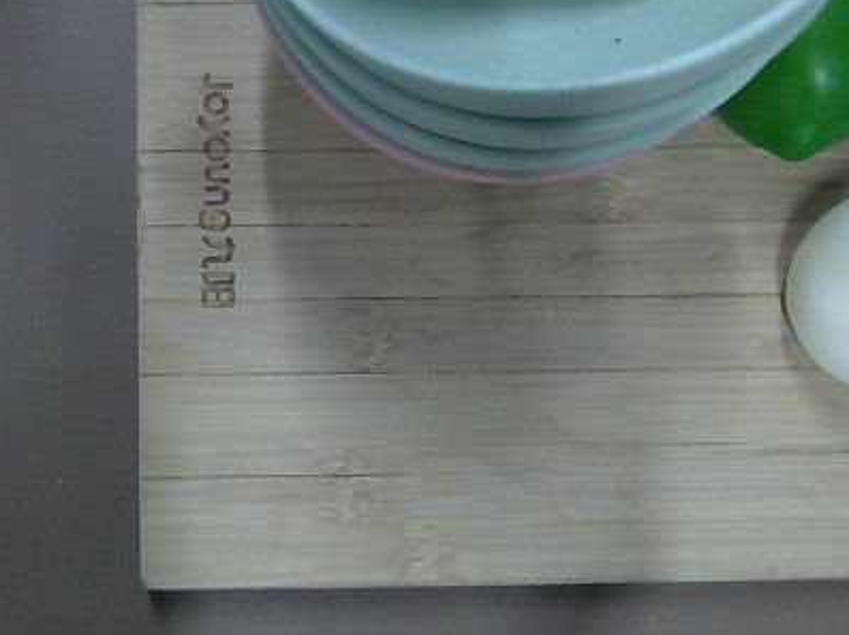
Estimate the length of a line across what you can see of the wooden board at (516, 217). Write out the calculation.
Actual size ≈ 20.5 cm
Edges: (142, 222), (818, 214)
Apparent size = sqrt((818 - 142)^2 + (222 - 214)^2) = 676 px
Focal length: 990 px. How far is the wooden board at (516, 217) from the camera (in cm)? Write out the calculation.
Distance from the camera = focal length * actual size / apparent size = 990 * 20.5 / 676 = 30.0 cm
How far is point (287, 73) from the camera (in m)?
0.299
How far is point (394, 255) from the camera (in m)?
0.297
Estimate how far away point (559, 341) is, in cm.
29.8
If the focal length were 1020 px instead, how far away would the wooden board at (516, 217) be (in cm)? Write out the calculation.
Distance from the camera = focal length * actual size / apparent size = 1020 * 20.5 / 676 = 30.9 cm
